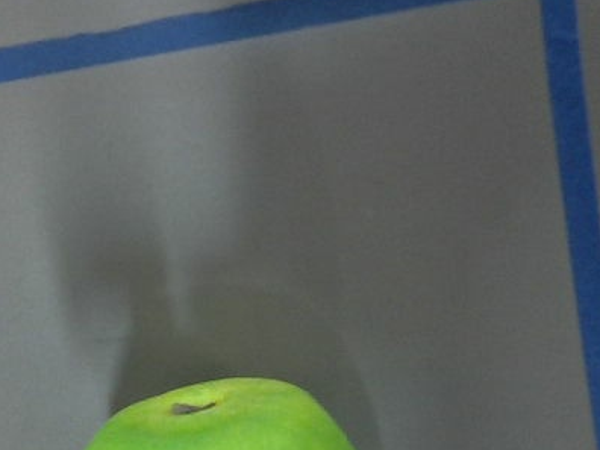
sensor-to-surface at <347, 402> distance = 18.9 centimeters
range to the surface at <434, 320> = 18.8 centimeters
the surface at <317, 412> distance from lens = 17.3 centimeters
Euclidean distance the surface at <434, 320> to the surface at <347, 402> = 3.2 centimeters
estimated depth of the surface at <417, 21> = 17.8 centimeters
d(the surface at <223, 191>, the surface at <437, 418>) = 8.4 centimeters
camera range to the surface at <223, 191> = 18.0 centimeters
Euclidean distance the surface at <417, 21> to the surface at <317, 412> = 10.0 centimeters
